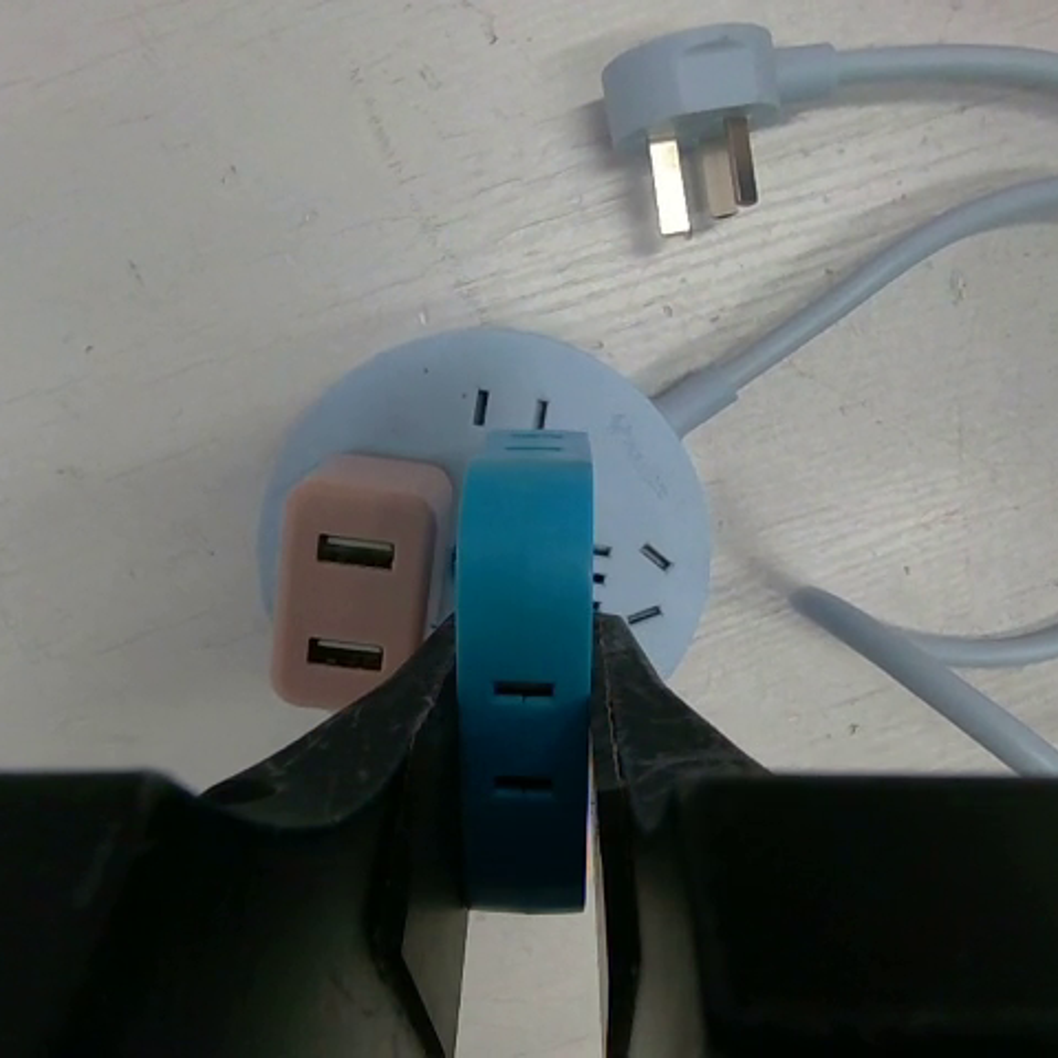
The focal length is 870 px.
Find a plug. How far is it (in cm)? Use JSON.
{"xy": [691, 89], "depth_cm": 16.9}
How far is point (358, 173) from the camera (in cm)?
20.0
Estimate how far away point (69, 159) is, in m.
0.195
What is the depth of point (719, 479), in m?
0.220
